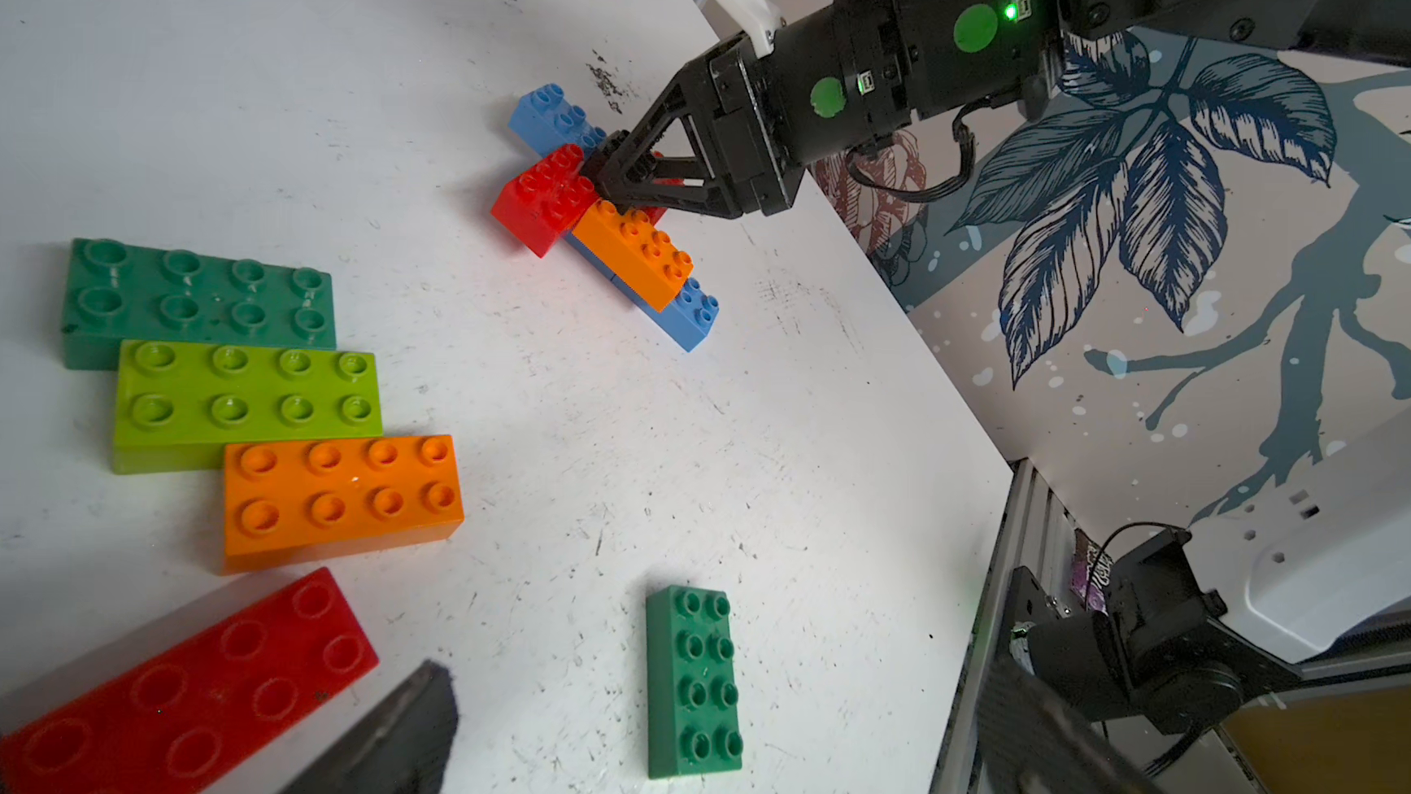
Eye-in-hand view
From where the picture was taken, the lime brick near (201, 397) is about 6.3 inches away.
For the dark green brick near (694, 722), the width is 1.4 inches.
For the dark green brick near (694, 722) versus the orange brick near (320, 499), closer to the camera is the orange brick.
